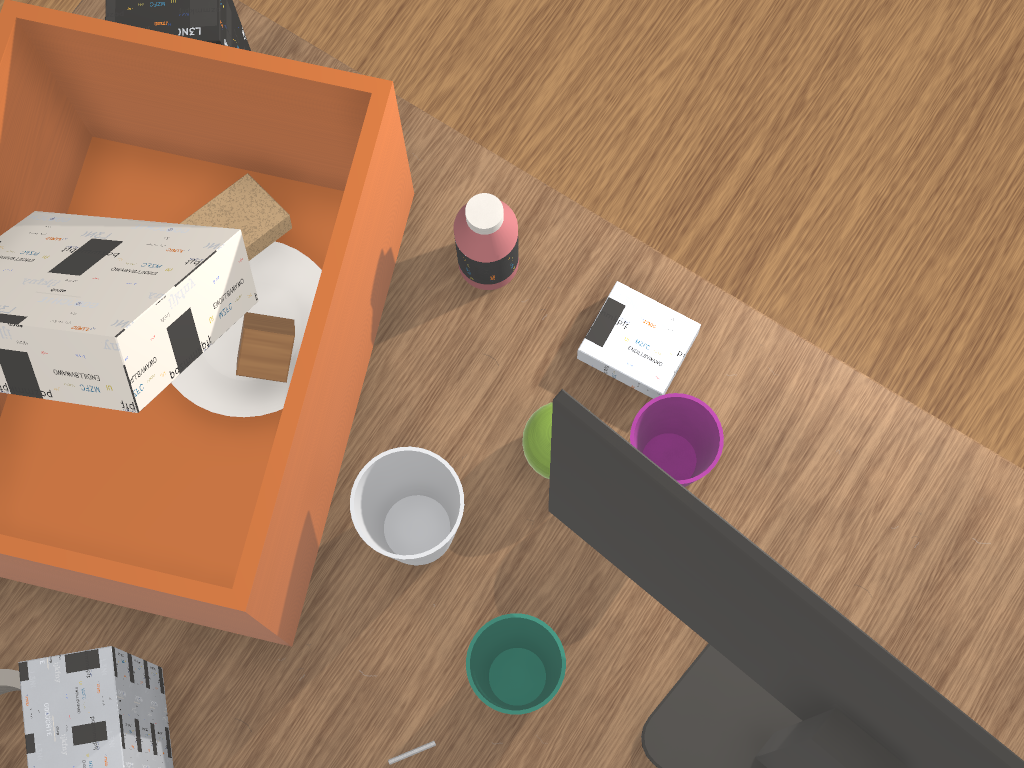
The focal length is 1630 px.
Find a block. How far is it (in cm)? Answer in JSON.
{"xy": [265, 347], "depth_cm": 131.3}
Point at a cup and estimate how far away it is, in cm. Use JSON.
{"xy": [515, 663], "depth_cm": 130.0}
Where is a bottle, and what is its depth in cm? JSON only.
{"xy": [486, 242], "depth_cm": 129.6}
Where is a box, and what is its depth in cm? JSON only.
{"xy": [113, 305], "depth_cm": 111.4}
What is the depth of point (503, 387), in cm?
136.4
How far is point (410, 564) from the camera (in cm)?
131.8
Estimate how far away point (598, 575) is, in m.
1.32
